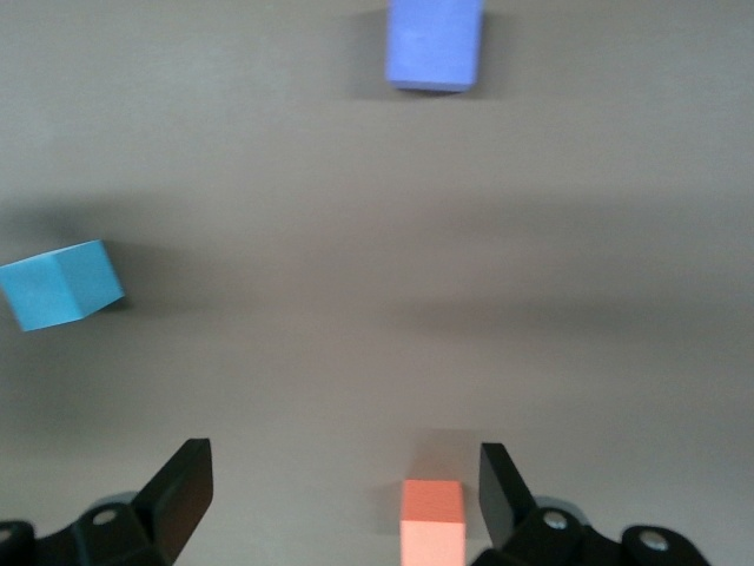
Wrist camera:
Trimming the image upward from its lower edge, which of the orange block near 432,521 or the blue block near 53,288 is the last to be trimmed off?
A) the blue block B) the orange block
A) the blue block
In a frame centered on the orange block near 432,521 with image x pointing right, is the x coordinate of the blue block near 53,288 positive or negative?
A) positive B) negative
B) negative
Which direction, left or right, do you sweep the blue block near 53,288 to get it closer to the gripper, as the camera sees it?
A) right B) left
A) right
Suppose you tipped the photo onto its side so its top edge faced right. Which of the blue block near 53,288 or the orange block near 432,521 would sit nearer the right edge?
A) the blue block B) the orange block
A) the blue block
